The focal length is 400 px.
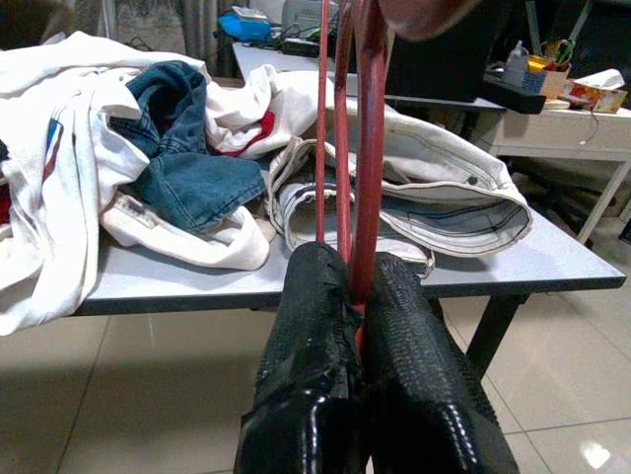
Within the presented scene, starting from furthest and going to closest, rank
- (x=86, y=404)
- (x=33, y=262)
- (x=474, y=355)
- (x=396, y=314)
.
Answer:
(x=86, y=404) > (x=474, y=355) > (x=33, y=262) > (x=396, y=314)

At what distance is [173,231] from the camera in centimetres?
32.1

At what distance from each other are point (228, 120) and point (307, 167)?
0.131 m

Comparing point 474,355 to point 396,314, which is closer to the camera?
point 396,314

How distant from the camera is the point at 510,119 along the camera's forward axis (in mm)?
1039

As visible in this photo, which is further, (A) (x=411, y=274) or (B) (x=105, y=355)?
(B) (x=105, y=355)

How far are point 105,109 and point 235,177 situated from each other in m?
0.110

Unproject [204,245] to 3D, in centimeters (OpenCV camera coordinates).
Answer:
(-8.7, 0.7, 31.5)

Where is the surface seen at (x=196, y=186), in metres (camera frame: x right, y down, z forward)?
(-0.097, -0.042, 0.328)

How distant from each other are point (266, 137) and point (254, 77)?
0.245ft

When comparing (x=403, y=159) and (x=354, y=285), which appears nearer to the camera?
(x=354, y=285)

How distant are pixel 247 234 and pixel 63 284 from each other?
0.128 m

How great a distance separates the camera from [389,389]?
5.9cm

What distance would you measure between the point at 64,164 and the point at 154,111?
95 millimetres

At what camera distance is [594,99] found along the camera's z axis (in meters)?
1.097

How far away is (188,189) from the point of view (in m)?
0.325

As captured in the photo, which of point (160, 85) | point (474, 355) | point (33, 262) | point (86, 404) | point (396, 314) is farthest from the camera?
point (86, 404)

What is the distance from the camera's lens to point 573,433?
3.287 feet

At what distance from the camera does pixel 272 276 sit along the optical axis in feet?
1.053

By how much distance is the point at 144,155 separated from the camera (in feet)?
1.023

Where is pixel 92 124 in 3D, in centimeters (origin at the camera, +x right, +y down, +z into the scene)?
(-15.9, -8.0, 28.5)

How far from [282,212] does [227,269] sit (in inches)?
2.57

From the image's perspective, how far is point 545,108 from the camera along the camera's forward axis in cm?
105.4
